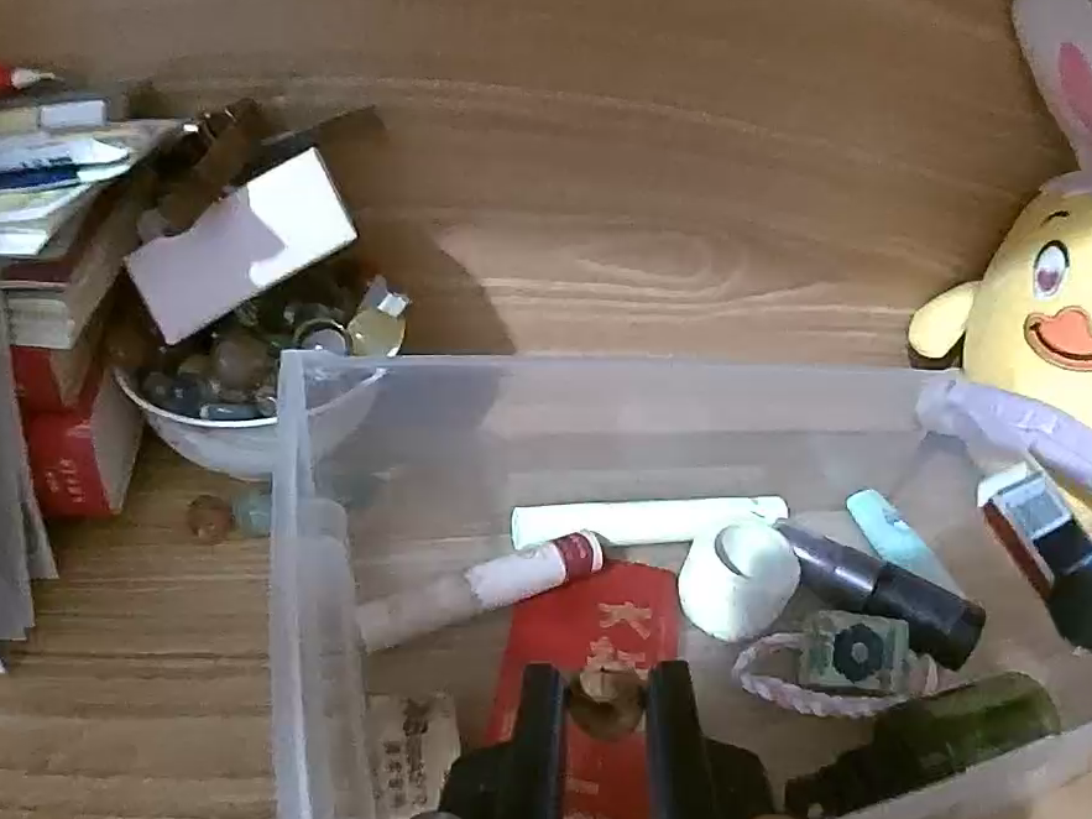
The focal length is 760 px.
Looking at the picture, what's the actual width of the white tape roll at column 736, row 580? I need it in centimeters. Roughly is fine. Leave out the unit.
4

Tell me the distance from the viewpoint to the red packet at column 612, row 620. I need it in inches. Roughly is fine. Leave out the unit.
10

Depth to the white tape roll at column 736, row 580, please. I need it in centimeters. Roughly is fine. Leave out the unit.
24

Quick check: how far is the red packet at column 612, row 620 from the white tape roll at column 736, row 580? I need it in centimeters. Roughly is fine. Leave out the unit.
4

